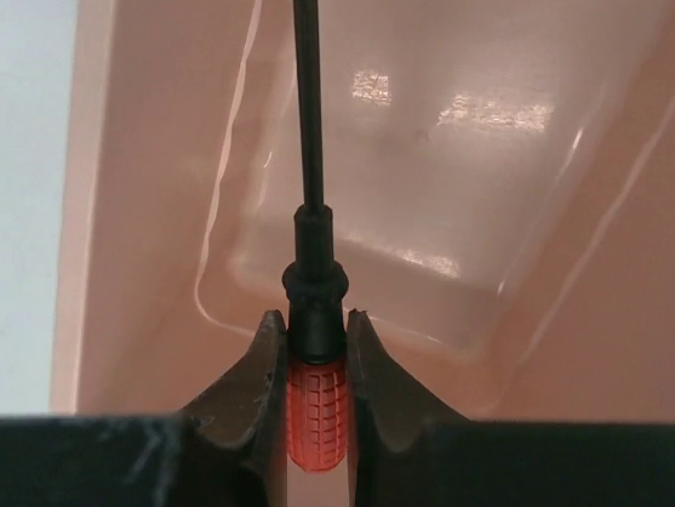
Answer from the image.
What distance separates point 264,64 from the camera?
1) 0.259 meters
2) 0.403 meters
1) 0.259 meters
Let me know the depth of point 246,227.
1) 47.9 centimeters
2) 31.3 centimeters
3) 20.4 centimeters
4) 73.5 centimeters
2) 31.3 centimeters
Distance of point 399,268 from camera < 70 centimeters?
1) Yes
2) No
1) Yes
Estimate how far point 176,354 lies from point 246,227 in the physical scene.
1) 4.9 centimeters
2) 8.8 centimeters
2) 8.8 centimeters
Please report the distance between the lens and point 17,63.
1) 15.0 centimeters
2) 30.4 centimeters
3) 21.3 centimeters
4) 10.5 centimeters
2) 30.4 centimeters
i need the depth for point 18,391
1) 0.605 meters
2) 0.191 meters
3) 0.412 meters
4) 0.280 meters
3) 0.412 meters
